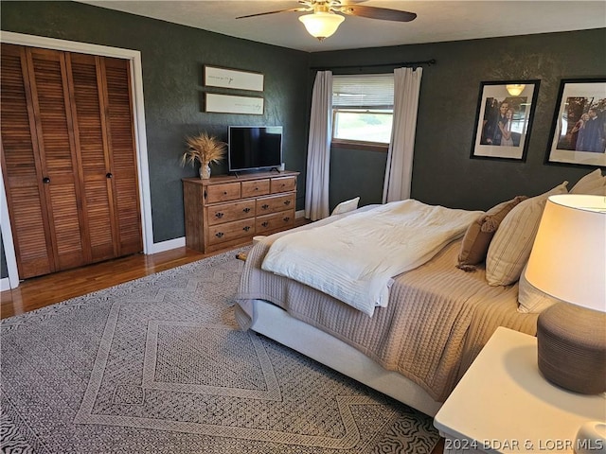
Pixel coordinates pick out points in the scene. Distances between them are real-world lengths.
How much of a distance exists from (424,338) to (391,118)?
3.73 meters

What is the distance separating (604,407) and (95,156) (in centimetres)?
401

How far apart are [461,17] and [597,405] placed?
3.25 m

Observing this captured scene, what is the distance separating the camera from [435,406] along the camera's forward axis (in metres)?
1.93

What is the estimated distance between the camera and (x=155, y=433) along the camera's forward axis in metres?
1.90

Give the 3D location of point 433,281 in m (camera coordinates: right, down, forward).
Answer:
(0.67, 0.28, 2.03)

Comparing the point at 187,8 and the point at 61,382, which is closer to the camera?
the point at 61,382

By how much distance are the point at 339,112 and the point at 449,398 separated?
4.83 meters

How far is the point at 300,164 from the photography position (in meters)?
5.86

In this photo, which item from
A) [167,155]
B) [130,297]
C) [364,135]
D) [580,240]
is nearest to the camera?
[580,240]

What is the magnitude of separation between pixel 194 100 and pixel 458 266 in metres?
3.38

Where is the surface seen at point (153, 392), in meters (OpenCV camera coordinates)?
(-0.82, 0.92, 2.17)

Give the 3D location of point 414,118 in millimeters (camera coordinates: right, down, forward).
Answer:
(1333, -1299, 4699)

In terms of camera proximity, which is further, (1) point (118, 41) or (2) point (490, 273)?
(1) point (118, 41)

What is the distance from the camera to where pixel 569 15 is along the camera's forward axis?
319cm

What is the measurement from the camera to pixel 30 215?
133 inches

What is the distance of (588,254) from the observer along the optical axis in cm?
101

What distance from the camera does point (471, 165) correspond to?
447cm

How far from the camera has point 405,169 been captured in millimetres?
4852

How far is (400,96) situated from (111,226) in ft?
11.7

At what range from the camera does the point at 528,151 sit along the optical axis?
408cm

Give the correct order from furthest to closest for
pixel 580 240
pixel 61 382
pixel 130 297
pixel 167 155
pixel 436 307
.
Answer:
pixel 167 155 > pixel 130 297 > pixel 61 382 > pixel 436 307 > pixel 580 240

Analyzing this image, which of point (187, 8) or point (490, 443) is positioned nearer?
point (490, 443)
